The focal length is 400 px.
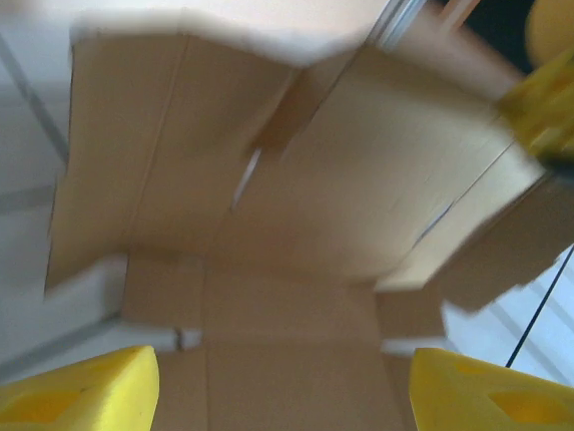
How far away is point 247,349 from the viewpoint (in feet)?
0.851

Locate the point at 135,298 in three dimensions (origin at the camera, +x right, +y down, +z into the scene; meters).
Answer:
(-0.095, 0.052, 0.246)

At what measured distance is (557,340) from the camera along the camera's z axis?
425 millimetres

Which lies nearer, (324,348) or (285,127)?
(285,127)

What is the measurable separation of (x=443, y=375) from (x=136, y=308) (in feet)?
0.683

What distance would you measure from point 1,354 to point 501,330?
0.410 meters

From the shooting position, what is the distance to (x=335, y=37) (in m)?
0.684

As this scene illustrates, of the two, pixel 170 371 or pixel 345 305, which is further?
pixel 345 305

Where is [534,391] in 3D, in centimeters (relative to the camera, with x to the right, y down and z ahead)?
(4.4, 3.2, 7.1)

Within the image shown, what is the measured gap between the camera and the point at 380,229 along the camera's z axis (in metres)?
0.286

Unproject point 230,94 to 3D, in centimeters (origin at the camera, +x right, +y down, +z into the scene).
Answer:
(-2.6, -5.7, 18.7)

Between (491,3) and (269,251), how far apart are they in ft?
1.987

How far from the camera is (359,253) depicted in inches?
11.94

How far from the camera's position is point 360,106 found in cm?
20.0

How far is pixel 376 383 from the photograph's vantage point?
28.8cm

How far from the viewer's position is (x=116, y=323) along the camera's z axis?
23.2 cm

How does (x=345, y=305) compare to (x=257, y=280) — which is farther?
(x=345, y=305)

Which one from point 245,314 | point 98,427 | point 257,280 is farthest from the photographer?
point 257,280

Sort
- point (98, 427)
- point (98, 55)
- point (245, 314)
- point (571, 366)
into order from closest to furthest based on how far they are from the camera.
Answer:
point (98, 427) → point (98, 55) → point (245, 314) → point (571, 366)

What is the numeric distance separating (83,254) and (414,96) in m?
0.204

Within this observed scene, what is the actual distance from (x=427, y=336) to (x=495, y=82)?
50.1 centimetres

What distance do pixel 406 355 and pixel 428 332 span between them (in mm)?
39

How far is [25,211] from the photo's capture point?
24.8cm
